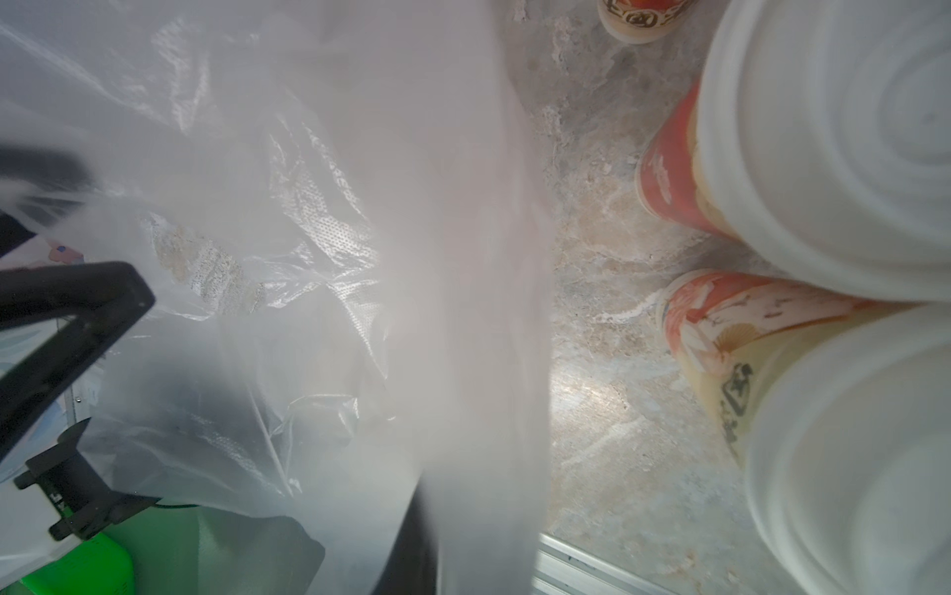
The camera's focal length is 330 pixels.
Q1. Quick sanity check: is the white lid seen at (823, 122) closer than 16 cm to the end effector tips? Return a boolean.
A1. True

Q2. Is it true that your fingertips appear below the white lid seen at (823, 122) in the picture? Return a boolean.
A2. True

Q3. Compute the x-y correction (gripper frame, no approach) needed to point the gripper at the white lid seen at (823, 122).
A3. Right: 7.3 cm, up: 8.7 cm

